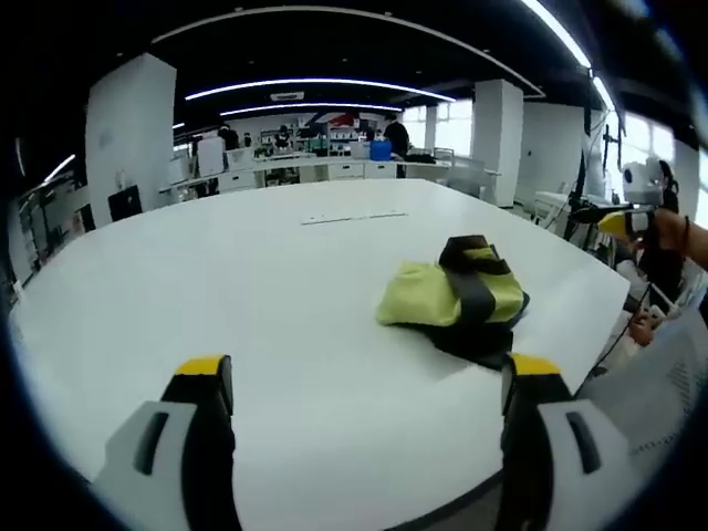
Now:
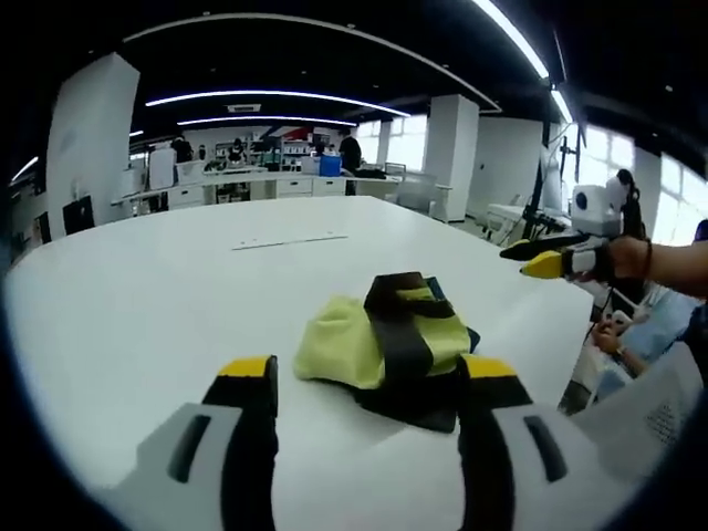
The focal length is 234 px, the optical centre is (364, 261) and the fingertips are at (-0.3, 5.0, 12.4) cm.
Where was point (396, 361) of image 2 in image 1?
[469, 302]
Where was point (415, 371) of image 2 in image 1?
[480, 316]
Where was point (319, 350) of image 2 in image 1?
[402, 298]
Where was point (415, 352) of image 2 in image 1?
[482, 297]
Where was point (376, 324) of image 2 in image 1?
[451, 275]
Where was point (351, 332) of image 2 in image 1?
[431, 281]
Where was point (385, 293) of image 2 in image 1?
[456, 252]
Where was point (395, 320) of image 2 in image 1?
[465, 273]
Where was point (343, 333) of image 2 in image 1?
[424, 282]
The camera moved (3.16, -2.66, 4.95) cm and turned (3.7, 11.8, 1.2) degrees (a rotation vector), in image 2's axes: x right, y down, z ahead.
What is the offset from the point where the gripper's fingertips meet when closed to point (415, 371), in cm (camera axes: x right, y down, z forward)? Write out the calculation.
Match in image 1: (480, 316)
Lens distortion: too large to triangulate
Depth by eye ~ 16.8 cm
Right of the camera ~ 4.0 cm
Down from the camera ~ 8.7 cm
Offset = (right, down, depth) - fingertips = (4.0, 8.7, 16.8) - (-0.3, 5.0, 12.4) = (4.3, 3.7, 4.4) cm
Would the fingertips close on that exact spot? no
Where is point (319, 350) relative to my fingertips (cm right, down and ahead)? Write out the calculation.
Match in image 1: (402, 298)
Lens distortion: too large to triangulate
Depth by eye ~ 20.4 cm
Right of the camera ~ -4.2 cm
Down from the camera ~ 8.2 cm
Offset = (right, down, depth) - fingertips = (-4.2, 8.2, 20.4) - (-0.3, 5.0, 12.4) = (-3.9, 3.2, 8.0) cm
Would the fingertips close on that exact spot? no
